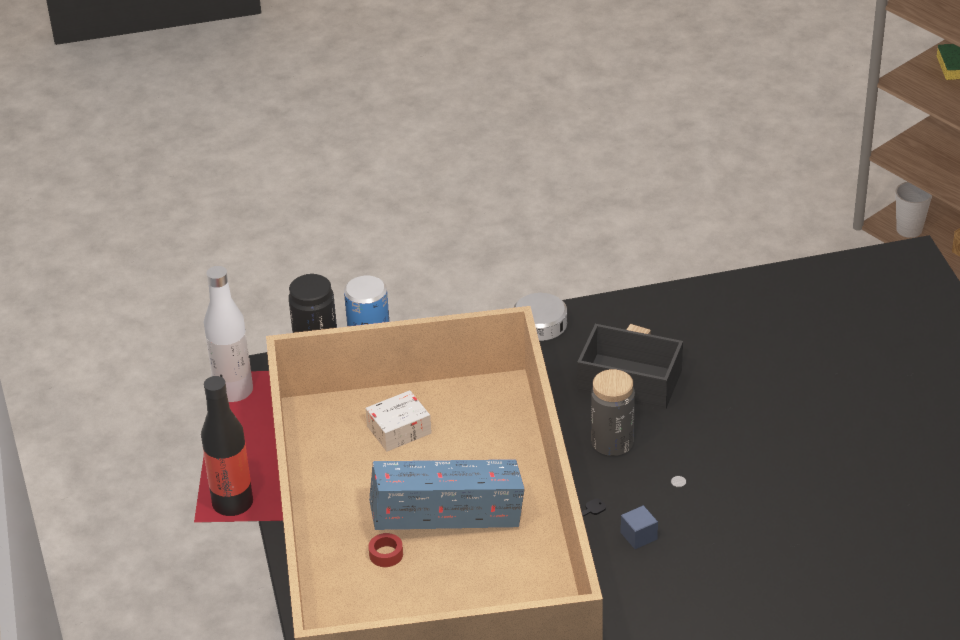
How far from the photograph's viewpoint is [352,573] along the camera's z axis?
2.95m

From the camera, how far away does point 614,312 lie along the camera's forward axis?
336.1 cm

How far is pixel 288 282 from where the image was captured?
4433 mm

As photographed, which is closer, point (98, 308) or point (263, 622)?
point (263, 622)

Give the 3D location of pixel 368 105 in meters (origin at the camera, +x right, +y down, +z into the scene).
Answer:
(-0.260, -0.499, 4.920)

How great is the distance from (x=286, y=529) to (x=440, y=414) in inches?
16.37

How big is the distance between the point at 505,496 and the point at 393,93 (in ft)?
7.07

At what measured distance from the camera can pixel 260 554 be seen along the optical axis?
12.596 ft

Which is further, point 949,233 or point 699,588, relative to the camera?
point 949,233

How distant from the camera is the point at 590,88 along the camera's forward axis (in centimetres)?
494.4

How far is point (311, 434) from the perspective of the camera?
3163mm

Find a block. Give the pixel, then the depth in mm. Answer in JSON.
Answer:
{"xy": [639, 527], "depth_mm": 2948}

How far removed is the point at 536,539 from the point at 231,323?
564 mm

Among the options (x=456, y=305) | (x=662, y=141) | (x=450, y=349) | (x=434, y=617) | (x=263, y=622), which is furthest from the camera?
(x=662, y=141)

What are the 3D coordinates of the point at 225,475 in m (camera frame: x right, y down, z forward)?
(-0.360, 0.220, 2.990)

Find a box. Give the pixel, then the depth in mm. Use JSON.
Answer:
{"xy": [398, 420], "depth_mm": 3123}

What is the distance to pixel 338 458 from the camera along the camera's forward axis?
3.12 m

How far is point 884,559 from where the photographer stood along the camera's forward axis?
2939mm

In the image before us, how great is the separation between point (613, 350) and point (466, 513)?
43.7cm
